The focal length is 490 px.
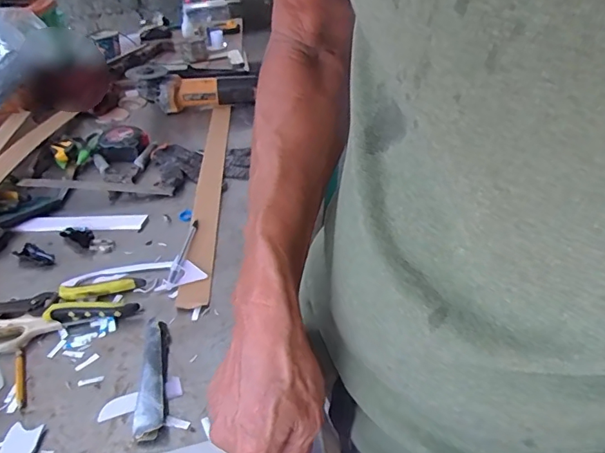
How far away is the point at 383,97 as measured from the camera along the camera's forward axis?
0.941 feet

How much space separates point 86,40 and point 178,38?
46.4cm

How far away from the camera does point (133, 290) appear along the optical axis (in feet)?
1.903

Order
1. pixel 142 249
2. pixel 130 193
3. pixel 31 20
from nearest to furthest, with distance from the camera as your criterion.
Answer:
pixel 142 249 → pixel 130 193 → pixel 31 20

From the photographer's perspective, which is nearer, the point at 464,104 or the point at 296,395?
the point at 464,104

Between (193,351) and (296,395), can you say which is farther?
(193,351)

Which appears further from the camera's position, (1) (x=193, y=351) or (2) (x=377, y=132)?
(1) (x=193, y=351)

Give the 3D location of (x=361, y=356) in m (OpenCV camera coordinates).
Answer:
(0.038, 0.084, 0.313)

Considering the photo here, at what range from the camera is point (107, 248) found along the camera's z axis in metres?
0.661

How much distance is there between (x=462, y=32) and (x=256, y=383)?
224 millimetres

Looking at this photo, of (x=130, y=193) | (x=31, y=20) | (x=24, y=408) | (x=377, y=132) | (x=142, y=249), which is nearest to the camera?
(x=377, y=132)

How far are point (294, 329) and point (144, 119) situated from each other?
897 mm

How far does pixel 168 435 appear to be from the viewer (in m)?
0.416

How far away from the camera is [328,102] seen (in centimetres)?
38.2

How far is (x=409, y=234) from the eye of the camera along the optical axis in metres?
0.255

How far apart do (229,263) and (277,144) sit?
0.281 metres

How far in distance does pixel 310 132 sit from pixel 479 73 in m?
0.196

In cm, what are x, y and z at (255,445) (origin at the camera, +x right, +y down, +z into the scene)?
(-2.9, 13.5, 29.3)

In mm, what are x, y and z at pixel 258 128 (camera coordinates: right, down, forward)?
(-34, -74, 372)

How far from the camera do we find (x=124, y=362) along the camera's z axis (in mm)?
490

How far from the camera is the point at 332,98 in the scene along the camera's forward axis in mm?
387

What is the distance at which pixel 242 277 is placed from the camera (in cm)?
33.3

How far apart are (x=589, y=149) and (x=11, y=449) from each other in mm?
478
